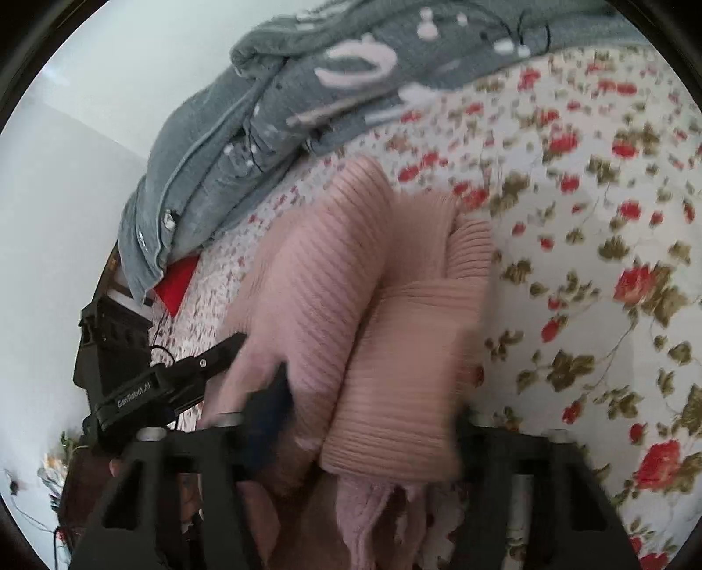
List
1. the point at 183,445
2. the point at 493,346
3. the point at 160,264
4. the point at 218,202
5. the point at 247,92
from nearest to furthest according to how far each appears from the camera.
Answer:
the point at 183,445 → the point at 493,346 → the point at 247,92 → the point at 218,202 → the point at 160,264

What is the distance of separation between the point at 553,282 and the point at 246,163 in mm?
450

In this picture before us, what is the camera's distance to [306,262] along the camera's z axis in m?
0.099

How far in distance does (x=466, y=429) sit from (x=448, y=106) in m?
0.277

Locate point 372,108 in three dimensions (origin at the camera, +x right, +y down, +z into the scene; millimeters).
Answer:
(19, -227, 266)

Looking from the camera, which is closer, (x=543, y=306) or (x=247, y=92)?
(x=543, y=306)

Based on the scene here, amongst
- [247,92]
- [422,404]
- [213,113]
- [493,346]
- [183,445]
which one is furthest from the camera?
[213,113]

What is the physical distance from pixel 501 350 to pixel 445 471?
0.193ft

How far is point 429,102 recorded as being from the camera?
229 millimetres

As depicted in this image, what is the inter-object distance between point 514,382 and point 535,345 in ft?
0.060

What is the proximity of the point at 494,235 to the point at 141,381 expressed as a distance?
0.741 feet

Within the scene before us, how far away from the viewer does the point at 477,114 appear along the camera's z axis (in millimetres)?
179

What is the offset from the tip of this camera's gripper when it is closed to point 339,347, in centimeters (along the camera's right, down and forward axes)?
(-0.8, -1.8, -2.9)

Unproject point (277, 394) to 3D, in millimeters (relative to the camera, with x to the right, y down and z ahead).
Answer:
(-29, 35, 93)

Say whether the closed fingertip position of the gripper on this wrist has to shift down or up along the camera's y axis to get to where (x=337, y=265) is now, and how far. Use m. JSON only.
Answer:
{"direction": "up", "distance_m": 0.049}

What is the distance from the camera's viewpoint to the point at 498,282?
121 millimetres

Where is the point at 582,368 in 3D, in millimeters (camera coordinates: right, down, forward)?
(88, 27, 76)

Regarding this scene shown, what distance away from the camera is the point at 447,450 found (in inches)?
2.97

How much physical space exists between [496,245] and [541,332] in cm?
5.5

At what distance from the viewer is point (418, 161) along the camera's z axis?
0.210 metres

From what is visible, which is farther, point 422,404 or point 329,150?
point 329,150

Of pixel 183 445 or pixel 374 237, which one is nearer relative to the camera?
pixel 183 445

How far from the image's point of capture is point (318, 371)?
0.099 meters

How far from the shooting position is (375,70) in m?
0.216

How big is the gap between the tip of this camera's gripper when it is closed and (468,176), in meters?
0.149

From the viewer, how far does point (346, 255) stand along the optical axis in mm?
96

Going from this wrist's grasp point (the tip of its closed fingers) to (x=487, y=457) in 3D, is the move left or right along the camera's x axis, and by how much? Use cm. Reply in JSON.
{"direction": "right", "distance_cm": 3.5}
